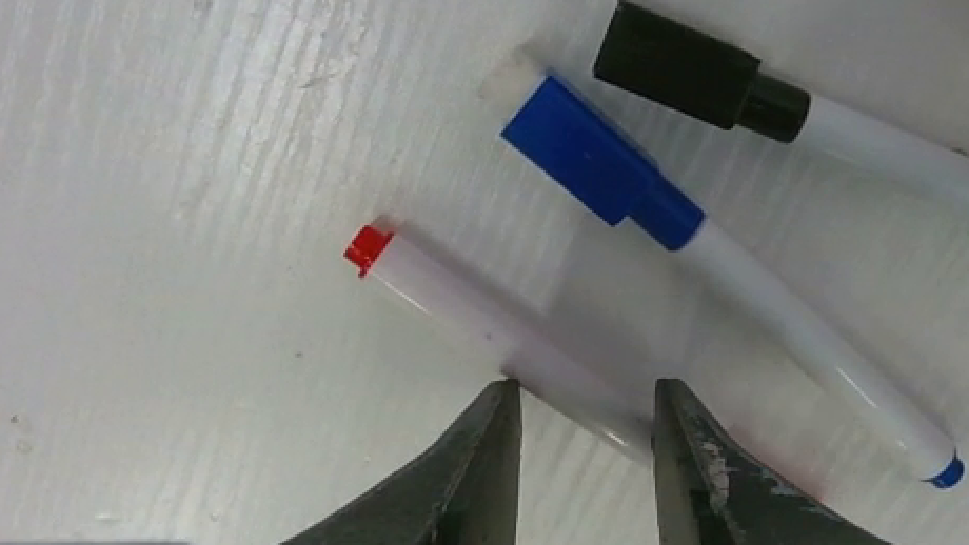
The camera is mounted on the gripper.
(1) To pick up the black cap at [656, 57], how wide is it across, in centimeters? Tell me briefly.
Solution: Probably around 1.2 centimetres.
(2) Teleop here, how wide is the blue cap at [567, 137] so I can set the jaws, in centimeters? Tell me briefly.
Solution: Best guess: 1.2 centimetres.
(3) If you measured from the camera, would the red cap at [365, 247] or the black cap at [656, 57] be closer? Answer in a sentence.
Solution: The black cap is the nearer one.
(4) Give an estimate of the overall length of the black cap at [656, 57]. Measure in centimeters. Answer in a sentence.
Solution: I make the black cap at [656, 57] about 3.3 centimetres.
(5) Compute the real length of the blue cap at [567, 137]. Measure in centimeters. Tell me briefly.
Solution: 3.4 centimetres end to end.
